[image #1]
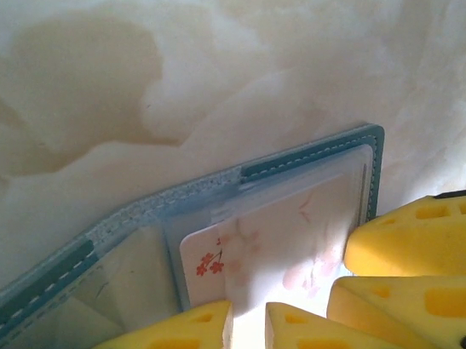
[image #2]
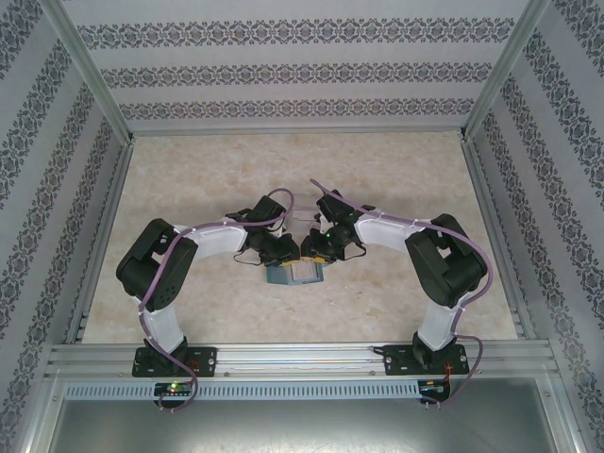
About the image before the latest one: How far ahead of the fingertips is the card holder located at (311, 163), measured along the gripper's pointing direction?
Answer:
approx. 2.8 cm
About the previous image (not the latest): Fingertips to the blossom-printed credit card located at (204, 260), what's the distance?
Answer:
approx. 2.2 cm
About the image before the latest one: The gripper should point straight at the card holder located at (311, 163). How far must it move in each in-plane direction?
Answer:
right 1.9 cm, then up 3.5 cm
